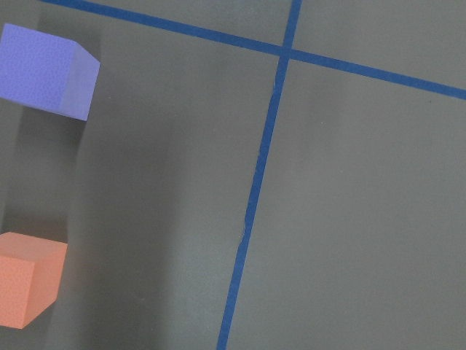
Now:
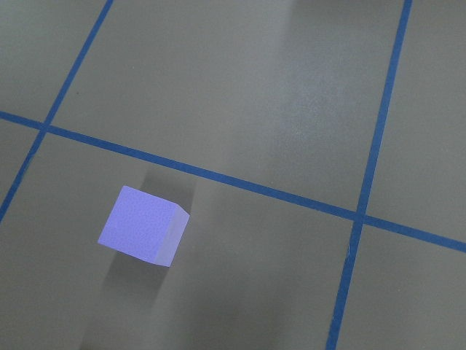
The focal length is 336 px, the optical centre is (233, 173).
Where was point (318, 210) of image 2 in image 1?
[242, 47]
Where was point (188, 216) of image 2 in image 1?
[99, 63]
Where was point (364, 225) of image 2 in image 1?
[290, 60]
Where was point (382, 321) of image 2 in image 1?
[305, 152]
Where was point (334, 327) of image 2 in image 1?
[260, 162]
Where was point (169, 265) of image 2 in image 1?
[85, 118]
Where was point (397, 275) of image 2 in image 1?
[320, 108]
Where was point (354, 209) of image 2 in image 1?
[280, 43]
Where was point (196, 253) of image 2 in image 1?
[114, 104]
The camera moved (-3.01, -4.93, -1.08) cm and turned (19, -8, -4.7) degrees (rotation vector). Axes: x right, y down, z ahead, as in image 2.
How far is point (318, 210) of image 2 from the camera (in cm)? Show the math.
In image 1: (242, 47)
Lens distortion: small
Without the rotation = (242, 47) rotated by (-19, 8, 4.7) degrees = (293, 166)
Shift in y = 166 - 210 = -44 px
Pixels from centre = 166 - 173 = -7 px
Depth = (focal length · move down - pixels from centre · move ahead) / shift = (336 · (-4.93) - (-7) · (-1.08)) / (-44) = (-1656.48 - 7.56) / (-44) = -1664.04 / (-44) = 37.8 cm
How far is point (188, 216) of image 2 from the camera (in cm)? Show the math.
In image 1: (99, 63)
Lens distortion: small
Without the rotation = (99, 63) rotated by (-19, 8, 4.7) degrees = (161, 173)
Shift in y = 173 - 216 = -43 px
Pixels from centre = 173 - 173 = 0 px
Depth = (focal length · move down - pixels from centre · move ahead) / shift = (336 · (-4.93) - 0 · (-1.08)) / (-43) = (-1656.48 - 0) / (-43) = -1656.48 / (-43) = 38.5 cm
